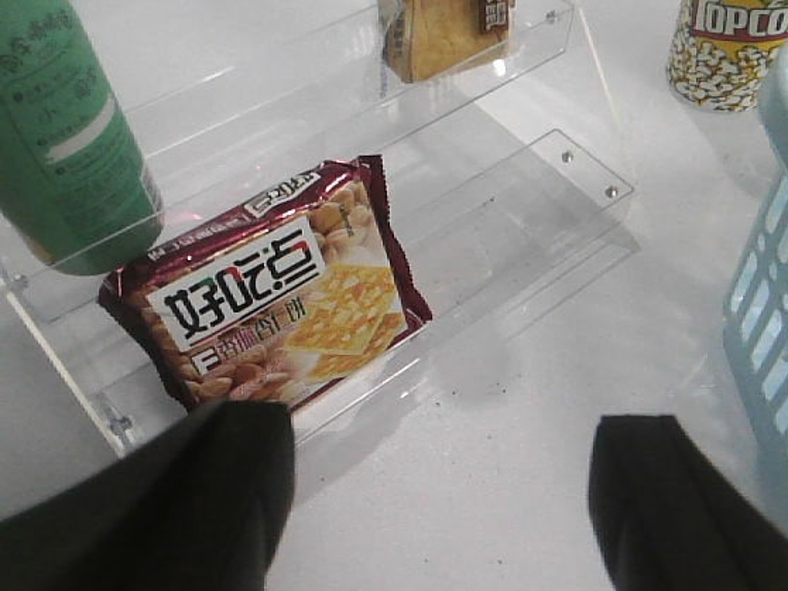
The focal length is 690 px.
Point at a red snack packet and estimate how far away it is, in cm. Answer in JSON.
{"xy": [274, 299], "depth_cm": 34.1}
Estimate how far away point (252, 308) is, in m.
0.335
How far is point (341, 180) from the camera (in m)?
0.343
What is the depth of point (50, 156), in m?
0.279
